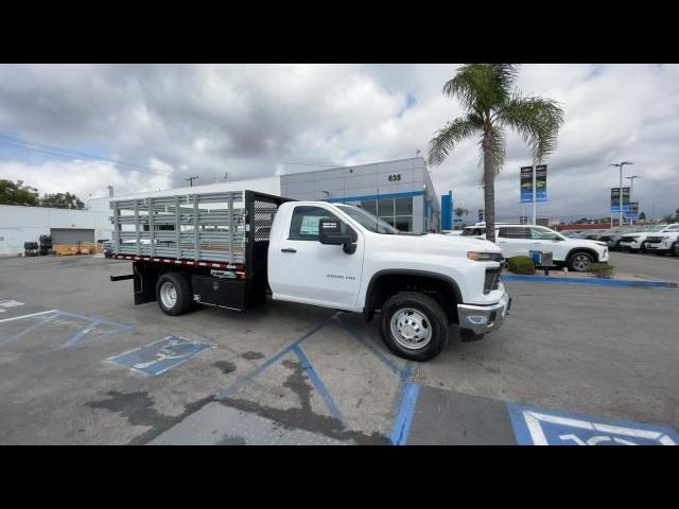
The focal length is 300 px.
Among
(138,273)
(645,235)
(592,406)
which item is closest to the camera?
(592,406)

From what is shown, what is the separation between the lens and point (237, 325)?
5242 millimetres

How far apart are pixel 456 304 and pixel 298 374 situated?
2.10 m

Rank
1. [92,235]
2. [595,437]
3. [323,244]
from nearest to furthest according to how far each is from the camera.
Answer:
1. [595,437]
2. [323,244]
3. [92,235]

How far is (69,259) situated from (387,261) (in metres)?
27.9

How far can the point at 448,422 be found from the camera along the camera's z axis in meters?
2.56

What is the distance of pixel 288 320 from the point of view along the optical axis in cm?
545

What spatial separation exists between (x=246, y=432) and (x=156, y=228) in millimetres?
4560

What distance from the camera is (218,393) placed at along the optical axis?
119 inches

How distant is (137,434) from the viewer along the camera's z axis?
239 centimetres

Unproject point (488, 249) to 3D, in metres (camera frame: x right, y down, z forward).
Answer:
(1.79, -0.06, 3.57)

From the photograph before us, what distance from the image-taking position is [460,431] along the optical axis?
2.45 metres

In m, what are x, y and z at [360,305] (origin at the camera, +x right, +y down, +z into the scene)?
(0.28, 0.71, 4.06)

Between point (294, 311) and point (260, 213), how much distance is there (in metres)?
2.10

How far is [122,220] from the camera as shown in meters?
5.91

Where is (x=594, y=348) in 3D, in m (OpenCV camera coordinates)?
(3.67, 1.35, 4.27)

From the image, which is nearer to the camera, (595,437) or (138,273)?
(595,437)

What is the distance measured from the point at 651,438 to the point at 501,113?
10562mm

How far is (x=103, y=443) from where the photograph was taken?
227 centimetres

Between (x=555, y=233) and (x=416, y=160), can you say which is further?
(x=416, y=160)

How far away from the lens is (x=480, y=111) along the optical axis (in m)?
10.3

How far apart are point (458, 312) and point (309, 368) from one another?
1.92 metres

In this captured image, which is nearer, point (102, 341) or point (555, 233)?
point (102, 341)
